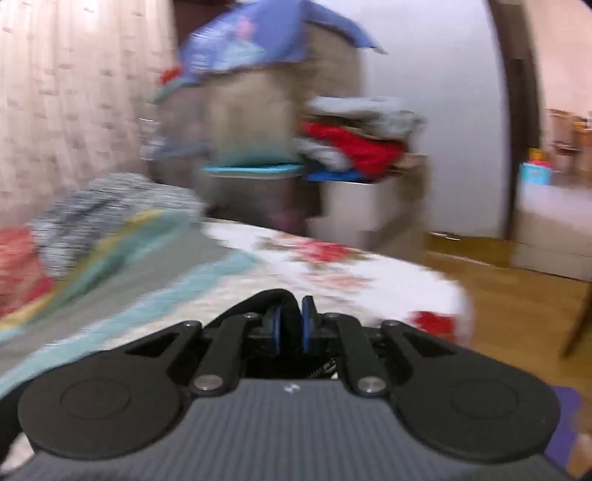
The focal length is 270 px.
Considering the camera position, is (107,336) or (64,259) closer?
(107,336)

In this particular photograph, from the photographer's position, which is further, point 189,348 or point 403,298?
point 403,298

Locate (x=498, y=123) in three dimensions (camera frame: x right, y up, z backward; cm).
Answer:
(113.2, 61.5, -106.6)

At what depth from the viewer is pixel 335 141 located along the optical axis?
60.5 cm

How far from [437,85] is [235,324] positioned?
1.631 metres

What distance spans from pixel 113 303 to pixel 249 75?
68.5cm

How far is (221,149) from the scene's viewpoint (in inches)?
29.89

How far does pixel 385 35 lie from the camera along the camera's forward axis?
120.6 cm

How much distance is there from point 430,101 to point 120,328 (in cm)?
168.4

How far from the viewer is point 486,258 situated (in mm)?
1376

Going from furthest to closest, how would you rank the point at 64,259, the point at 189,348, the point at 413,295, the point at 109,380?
the point at 64,259
the point at 413,295
the point at 189,348
the point at 109,380

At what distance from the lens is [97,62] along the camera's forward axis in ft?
3.402

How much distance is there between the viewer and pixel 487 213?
129.6 cm

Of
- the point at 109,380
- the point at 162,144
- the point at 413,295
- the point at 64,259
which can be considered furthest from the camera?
the point at 162,144

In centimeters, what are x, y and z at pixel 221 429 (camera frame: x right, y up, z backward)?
(-1.3, -3.6, -4.1)

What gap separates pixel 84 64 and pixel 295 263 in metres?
1.604

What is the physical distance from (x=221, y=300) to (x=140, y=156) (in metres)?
1.269

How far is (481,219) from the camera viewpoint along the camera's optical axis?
4.367ft

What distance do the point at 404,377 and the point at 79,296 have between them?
2.781 feet

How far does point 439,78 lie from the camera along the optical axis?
1160 mm

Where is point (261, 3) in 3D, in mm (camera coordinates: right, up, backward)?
(-72, 592, -507)

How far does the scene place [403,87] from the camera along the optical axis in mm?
1305

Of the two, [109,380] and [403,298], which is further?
[403,298]
